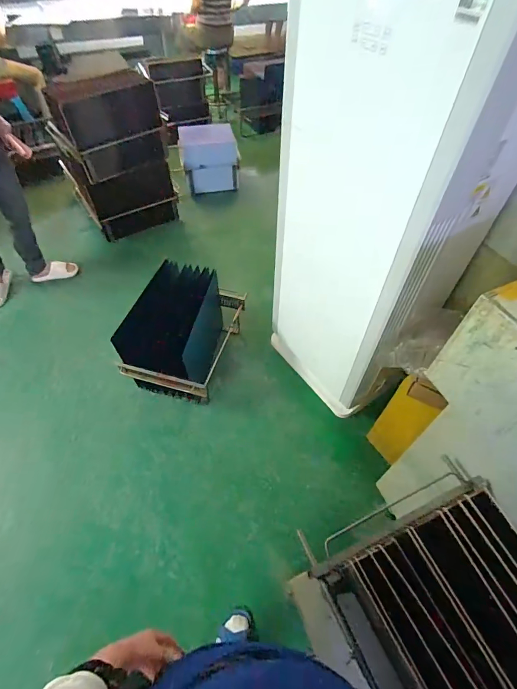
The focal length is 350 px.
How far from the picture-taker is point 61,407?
1731mm

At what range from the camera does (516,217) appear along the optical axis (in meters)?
1.553

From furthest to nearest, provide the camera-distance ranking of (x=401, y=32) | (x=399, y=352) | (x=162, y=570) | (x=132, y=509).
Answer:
(x=132, y=509)
(x=162, y=570)
(x=399, y=352)
(x=401, y=32)

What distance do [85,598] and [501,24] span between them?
1917 mm

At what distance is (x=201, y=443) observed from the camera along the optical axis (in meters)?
1.616

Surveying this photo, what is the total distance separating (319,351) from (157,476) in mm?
899

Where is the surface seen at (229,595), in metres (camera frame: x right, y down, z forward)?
(-0.104, 0.891, 1.252)

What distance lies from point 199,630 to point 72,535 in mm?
631

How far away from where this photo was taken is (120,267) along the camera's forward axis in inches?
106.04

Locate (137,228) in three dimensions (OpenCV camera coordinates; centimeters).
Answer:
(-91.0, -87.5, 266.1)

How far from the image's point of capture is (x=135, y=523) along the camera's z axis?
1.414 metres

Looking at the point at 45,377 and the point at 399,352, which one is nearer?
the point at 399,352

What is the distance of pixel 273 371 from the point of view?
183.0 cm

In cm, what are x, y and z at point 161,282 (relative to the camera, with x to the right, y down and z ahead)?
(-44.5, -28.5, 161.7)

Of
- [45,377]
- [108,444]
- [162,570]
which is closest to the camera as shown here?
[162,570]

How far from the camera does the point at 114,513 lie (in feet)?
4.747

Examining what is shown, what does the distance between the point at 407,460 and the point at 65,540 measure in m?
1.348

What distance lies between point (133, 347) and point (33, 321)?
45.62 inches

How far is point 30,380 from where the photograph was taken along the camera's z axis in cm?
180.7

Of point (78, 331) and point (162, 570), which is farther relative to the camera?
point (78, 331)

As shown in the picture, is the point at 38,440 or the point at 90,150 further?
the point at 90,150

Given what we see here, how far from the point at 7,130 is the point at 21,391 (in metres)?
1.244

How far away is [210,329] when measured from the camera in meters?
1.706
